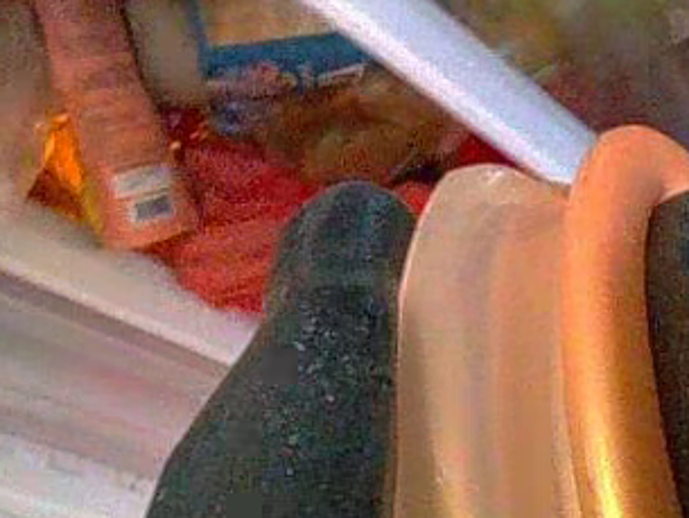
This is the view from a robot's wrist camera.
the spot at (59,141) depth (from camera)	17 inches
camera depth of the spot at (177,209)	18 inches
lens-to-spot at (134,152) distance	17 inches
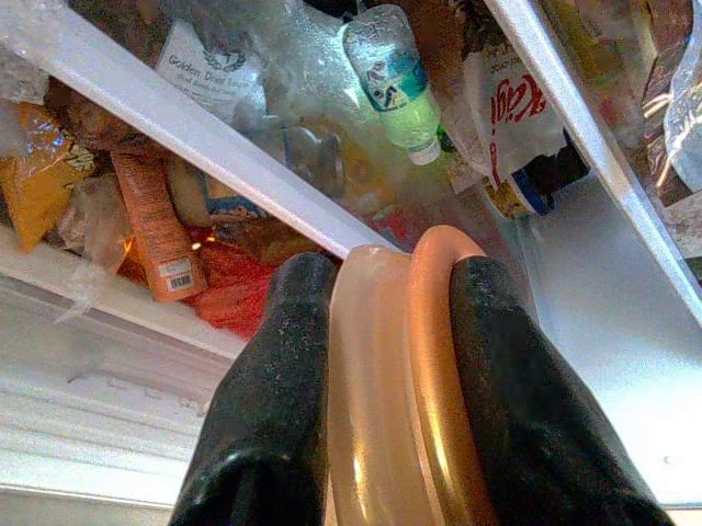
the spot at (40,190) depth (from camera)	13 inches
camera depth of the white packet at (205,73)	12 inches
lens-to-spot at (161,410) distance	27 inches
